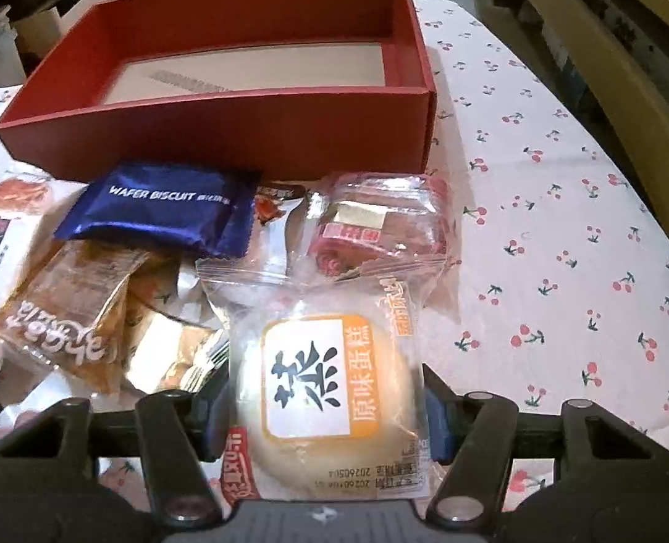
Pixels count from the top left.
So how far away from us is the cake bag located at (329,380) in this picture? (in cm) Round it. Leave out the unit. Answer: 11
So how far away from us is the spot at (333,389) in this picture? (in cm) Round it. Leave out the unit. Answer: 11
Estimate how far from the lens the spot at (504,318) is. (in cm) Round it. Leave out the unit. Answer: 22
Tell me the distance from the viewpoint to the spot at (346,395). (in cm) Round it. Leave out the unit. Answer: 11
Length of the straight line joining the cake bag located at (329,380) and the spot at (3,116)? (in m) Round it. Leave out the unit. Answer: 0.29
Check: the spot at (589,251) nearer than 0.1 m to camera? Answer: no
